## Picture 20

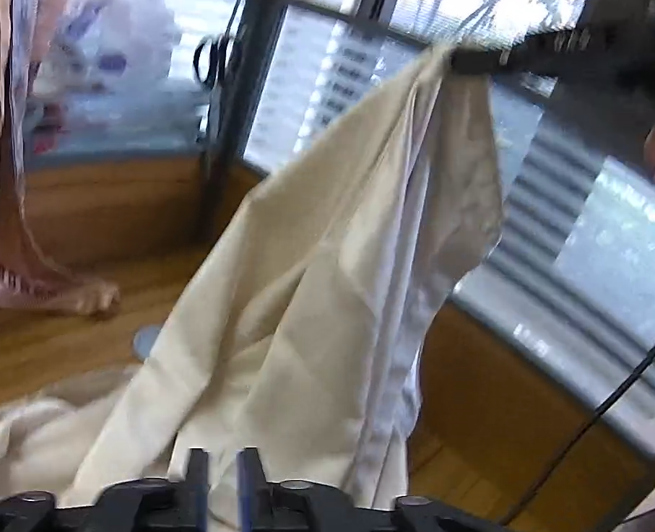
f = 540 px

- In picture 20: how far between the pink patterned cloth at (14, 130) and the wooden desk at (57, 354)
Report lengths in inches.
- around 8.3 inches
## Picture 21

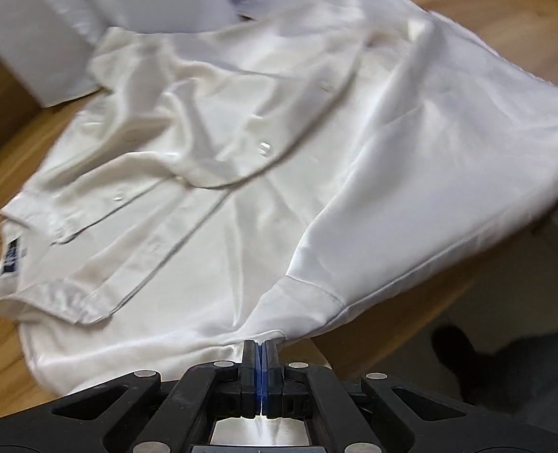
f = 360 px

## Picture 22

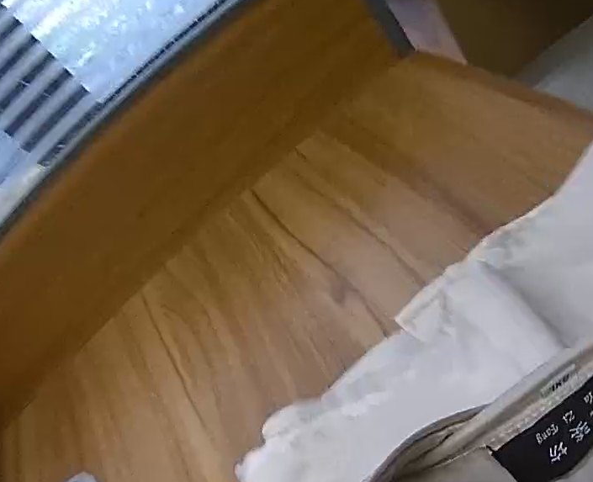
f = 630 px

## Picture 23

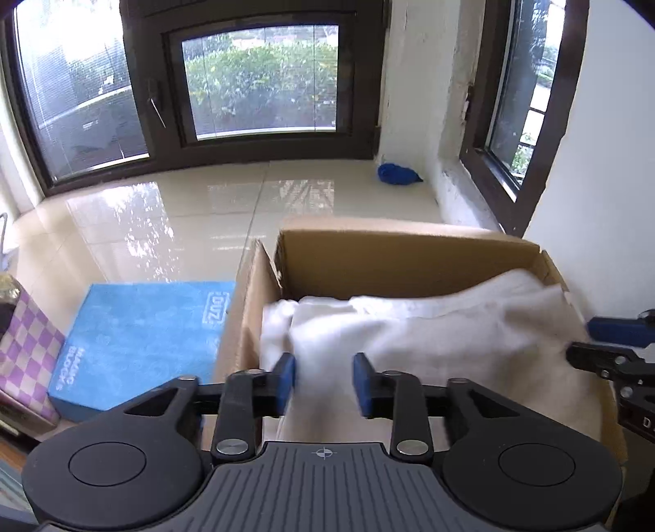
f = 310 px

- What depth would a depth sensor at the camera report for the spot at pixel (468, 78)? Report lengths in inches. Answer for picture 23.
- around 22.6 inches
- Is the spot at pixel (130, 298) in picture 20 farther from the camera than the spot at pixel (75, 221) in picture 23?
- no
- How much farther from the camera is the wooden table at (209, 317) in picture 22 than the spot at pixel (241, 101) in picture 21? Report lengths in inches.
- 3.9 inches
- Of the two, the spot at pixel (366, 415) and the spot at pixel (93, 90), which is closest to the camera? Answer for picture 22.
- the spot at pixel (366, 415)
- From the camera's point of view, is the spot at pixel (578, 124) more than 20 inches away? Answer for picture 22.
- no
